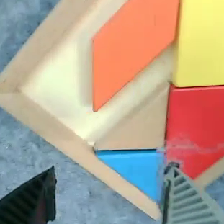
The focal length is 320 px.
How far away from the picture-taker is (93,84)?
0.149 metres

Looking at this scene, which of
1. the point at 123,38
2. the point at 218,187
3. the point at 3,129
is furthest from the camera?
the point at 218,187

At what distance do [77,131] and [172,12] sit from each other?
0.235 feet

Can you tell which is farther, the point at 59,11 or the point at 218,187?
the point at 218,187

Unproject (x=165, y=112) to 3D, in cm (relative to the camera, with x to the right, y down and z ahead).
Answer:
(2.5, 0.0, 15.9)

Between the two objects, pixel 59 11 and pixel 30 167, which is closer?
pixel 59 11

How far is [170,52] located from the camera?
0.150 m

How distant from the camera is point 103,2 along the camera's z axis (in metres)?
0.141

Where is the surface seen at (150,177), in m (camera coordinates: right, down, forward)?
(0.020, 0.035, 0.173)

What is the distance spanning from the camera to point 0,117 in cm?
16.2

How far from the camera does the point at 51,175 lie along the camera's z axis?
11.9 cm

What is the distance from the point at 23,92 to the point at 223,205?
13.2 centimetres

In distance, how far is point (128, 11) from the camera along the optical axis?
0.137 meters

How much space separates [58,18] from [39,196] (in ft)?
0.255

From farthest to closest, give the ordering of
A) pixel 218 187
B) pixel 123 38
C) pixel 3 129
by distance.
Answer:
pixel 218 187 → pixel 3 129 → pixel 123 38

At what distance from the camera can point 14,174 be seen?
0.178m

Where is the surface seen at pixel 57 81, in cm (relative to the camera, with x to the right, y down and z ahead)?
(-2.6, -1.5, 15.5)

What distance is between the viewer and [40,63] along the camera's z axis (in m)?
0.151

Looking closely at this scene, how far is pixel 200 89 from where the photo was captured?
0.503ft

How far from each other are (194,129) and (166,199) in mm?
70

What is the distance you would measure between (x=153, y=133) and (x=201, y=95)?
28mm

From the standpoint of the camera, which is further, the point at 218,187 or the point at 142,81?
the point at 218,187

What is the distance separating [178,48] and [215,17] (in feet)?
0.060
